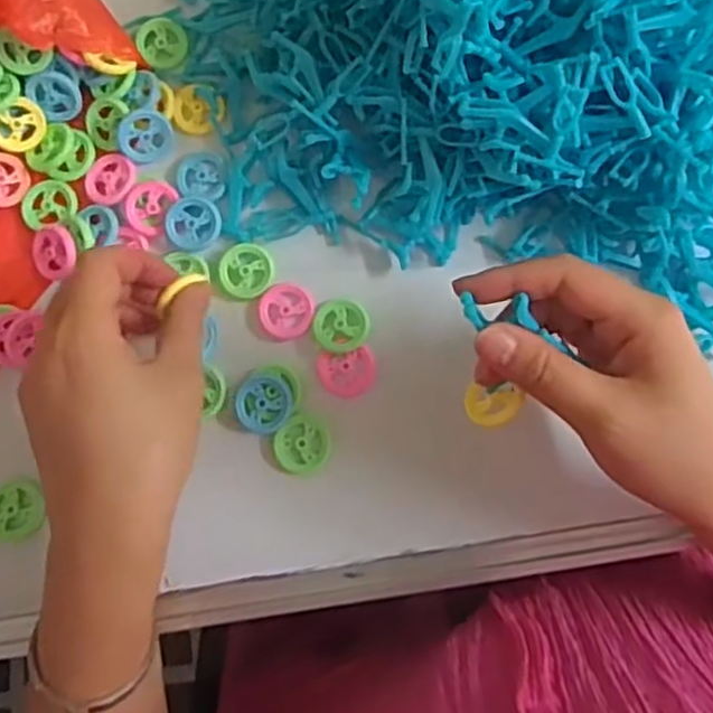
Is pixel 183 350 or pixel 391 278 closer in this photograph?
pixel 183 350

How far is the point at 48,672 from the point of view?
34.9 cm

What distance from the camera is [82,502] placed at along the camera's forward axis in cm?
33.3

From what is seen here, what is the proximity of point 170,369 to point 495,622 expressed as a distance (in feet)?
0.635

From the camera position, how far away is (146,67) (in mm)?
419

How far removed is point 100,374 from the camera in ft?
1.087

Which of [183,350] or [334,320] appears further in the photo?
[334,320]

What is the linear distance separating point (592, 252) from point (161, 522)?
245 mm

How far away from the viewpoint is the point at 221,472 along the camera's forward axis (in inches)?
16.44

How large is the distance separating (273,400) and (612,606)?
19.2 centimetres

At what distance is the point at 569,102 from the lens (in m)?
0.336

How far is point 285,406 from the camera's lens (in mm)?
411

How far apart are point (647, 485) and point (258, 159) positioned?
0.845ft

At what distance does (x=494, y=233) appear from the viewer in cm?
41.2

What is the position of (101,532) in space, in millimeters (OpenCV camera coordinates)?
(-102, 67, 335)

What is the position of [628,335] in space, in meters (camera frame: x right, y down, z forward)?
(0.108, -0.011, 0.307)

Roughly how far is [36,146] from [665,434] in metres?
0.349

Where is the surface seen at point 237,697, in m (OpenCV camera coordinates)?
(-0.072, 0.203, 0.524)

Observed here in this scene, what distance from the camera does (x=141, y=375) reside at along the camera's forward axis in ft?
1.116

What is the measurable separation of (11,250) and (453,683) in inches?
12.22
